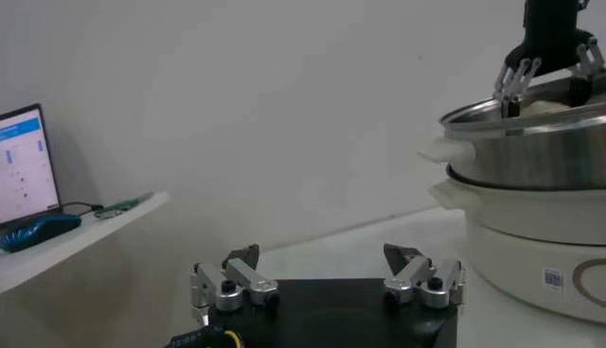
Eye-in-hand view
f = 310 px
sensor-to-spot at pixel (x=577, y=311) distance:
30.5 centimeters
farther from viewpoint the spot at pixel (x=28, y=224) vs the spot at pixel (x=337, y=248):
The spot at pixel (x=337, y=248)
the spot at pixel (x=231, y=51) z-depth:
65.3 centimeters
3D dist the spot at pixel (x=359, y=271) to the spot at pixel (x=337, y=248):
11.7 centimeters
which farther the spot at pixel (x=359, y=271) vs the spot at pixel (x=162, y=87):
The spot at pixel (x=162, y=87)
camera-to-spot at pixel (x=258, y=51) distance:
65.0 centimeters
